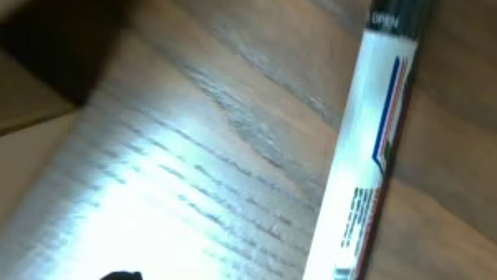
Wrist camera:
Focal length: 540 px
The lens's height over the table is 15.6 cm.
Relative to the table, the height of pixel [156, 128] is 0.0 cm.
